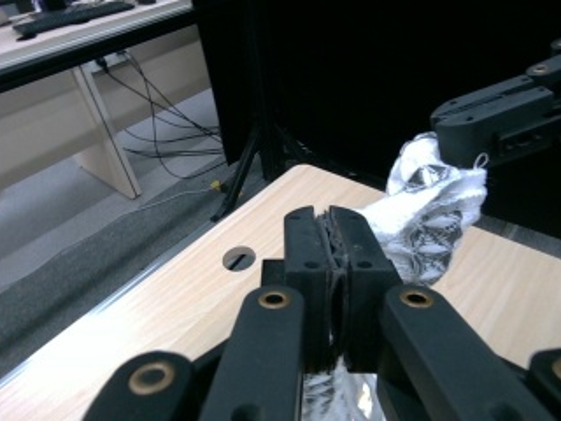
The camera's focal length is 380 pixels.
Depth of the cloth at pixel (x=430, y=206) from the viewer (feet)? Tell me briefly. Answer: About 0.5 feet.
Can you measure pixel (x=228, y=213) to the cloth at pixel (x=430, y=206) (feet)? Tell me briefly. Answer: 4.9 feet
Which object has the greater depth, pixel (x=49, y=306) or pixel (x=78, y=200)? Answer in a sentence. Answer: Pixel (x=78, y=200) lies farther out.
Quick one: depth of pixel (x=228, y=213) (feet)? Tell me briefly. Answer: Looks like 5.3 feet.
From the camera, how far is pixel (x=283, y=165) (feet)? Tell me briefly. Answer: About 5.6 feet.
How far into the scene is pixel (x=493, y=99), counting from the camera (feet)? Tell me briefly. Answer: 0.5 feet.
